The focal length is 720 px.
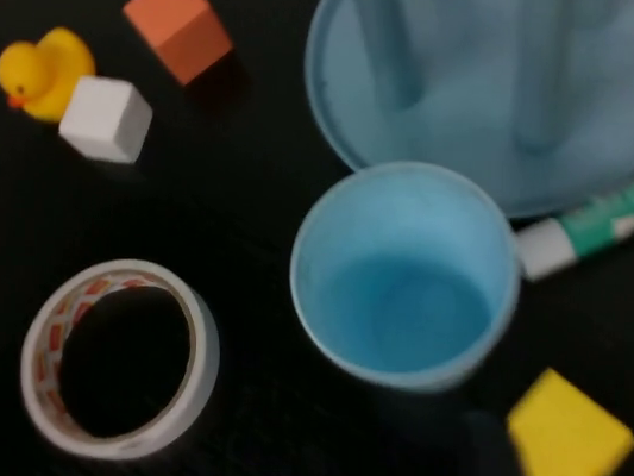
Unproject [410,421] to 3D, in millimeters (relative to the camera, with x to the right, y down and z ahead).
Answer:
(39, 77, 298)

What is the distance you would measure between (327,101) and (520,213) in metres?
0.12

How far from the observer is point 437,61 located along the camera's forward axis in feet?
1.20

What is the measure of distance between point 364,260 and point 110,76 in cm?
20.8

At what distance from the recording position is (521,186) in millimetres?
319

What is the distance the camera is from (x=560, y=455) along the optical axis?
0.857 ft

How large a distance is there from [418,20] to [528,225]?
13.1 centimetres

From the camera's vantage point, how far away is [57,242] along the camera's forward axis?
0.38 metres

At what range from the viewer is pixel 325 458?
30.1 centimetres

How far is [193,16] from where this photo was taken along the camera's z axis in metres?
0.38

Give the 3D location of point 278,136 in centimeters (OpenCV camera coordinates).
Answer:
(-2.0, -5.3, 37.4)

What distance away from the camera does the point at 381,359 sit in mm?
300

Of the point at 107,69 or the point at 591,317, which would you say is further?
the point at 107,69

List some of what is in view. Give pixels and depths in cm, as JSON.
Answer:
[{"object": "cup", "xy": [405, 281], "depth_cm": 30.8}]

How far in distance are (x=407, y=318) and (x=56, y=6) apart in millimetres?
300

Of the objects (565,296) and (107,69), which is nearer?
(565,296)

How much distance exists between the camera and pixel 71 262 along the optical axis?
37.6cm
